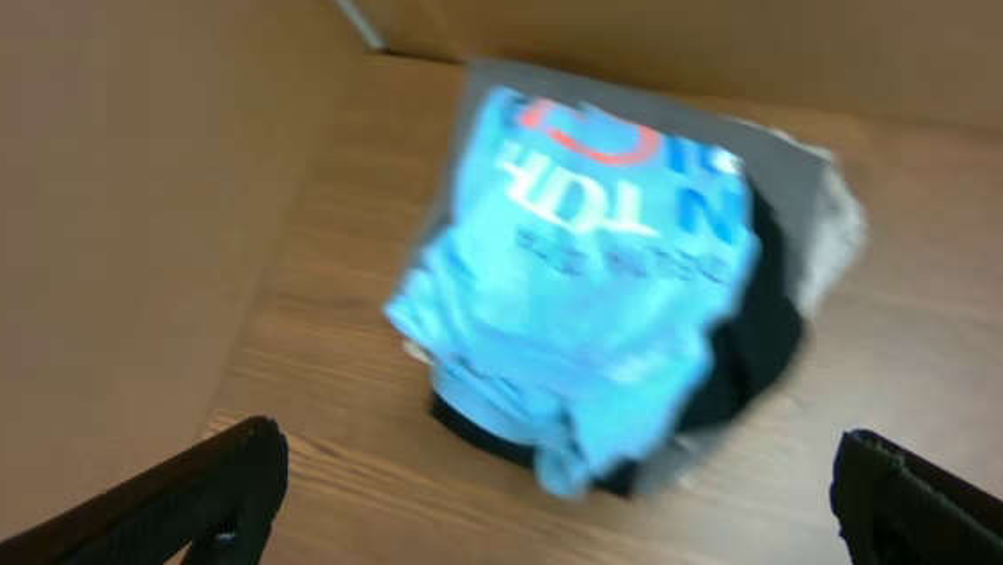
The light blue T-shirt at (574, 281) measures 0.18 meters across.
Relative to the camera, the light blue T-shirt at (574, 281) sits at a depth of 0.34 meters.
